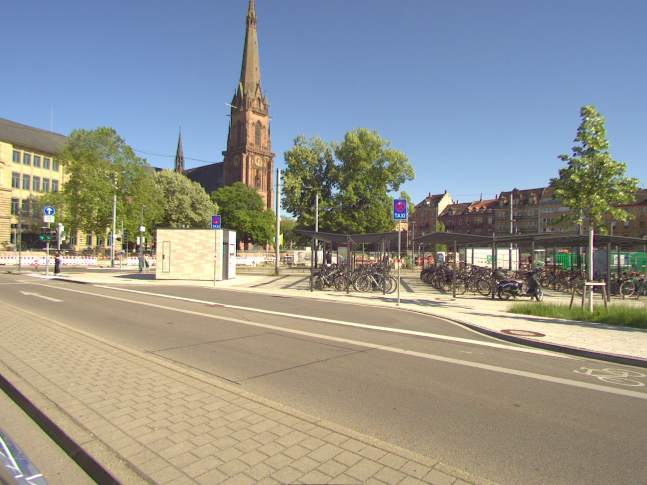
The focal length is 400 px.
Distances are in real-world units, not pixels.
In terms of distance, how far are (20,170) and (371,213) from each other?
6094 centimetres

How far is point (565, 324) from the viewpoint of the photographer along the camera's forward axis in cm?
956

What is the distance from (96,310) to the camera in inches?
417

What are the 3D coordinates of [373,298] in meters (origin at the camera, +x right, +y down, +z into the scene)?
(1.87, 2.05, 15.28)

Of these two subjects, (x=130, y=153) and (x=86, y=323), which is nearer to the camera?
(x=86, y=323)

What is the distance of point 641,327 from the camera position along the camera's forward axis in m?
9.28

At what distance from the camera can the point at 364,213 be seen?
220 feet

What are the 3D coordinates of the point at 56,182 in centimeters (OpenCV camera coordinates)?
(-5039, -1099, 7579)

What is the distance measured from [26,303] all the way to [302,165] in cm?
5896

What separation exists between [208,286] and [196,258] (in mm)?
3224

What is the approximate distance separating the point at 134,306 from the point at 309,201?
5063 cm

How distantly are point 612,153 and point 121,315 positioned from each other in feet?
45.5

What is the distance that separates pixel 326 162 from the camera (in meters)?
66.1

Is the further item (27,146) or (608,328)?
(27,146)

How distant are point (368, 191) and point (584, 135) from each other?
4736 cm

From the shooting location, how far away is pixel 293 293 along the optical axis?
649 inches

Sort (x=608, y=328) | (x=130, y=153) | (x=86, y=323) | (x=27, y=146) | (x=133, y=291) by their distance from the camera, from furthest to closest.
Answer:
(x=27, y=146)
(x=130, y=153)
(x=133, y=291)
(x=608, y=328)
(x=86, y=323)

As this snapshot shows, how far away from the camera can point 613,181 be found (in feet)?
35.5

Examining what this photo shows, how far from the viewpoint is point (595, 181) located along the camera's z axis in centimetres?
1101

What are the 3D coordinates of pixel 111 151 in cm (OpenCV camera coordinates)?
(-3331, -1385, 6319)

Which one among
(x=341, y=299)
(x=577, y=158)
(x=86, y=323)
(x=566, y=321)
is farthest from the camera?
(x=341, y=299)

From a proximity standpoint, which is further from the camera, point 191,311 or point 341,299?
point 341,299

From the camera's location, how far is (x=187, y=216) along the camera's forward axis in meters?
71.5
